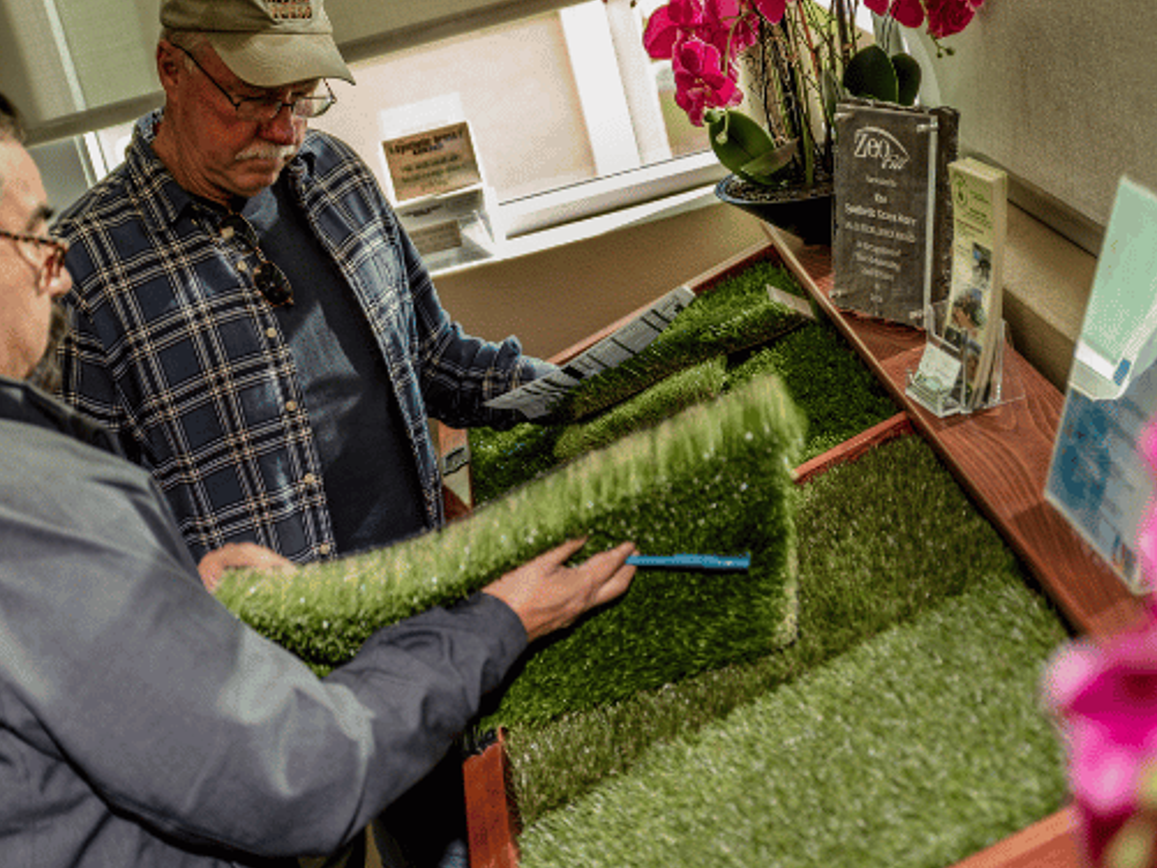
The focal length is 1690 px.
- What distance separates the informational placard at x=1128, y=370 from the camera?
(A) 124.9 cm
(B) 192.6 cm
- A
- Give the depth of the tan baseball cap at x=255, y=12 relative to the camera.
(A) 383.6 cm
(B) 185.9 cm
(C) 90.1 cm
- B
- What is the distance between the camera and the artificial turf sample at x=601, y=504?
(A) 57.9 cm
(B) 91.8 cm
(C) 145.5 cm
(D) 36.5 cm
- C
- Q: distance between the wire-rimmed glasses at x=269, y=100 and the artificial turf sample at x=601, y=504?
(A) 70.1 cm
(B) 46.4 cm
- A
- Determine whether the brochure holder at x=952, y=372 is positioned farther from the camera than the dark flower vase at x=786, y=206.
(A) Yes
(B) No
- B
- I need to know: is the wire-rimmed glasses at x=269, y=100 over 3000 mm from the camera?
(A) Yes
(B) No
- B
